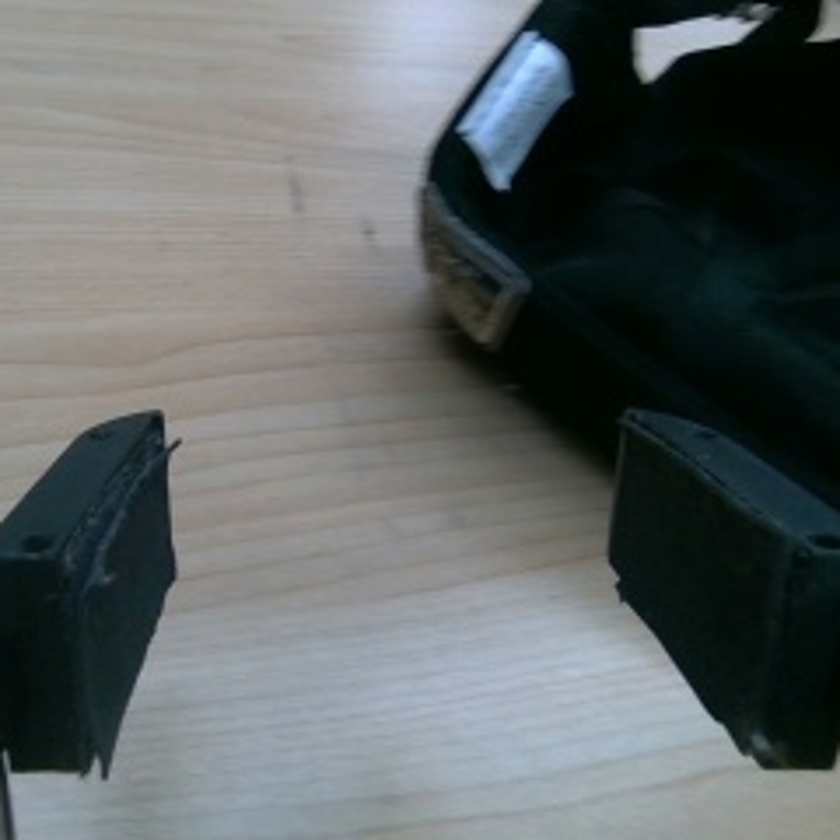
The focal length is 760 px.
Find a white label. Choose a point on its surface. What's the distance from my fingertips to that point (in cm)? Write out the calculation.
Where the fingertips would meet: at (380, 470), depth ≈ 11.4 cm
White label: at (530, 89), depth ≈ 16.6 cm
Ahead = object depth - fingertip depth = 16.6 - 11.4 = 5.2 cm
Right of the fingertips ≈ 3.7 cm
Down from the fingertips ≈ -8.0 cm
Total distance = √(ahead² + right² + down²) = √(5.2² + 3.7² + (-8.0)²) = 10.2 cm
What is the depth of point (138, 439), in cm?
9.0
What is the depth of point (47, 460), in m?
0.172
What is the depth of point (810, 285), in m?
0.230
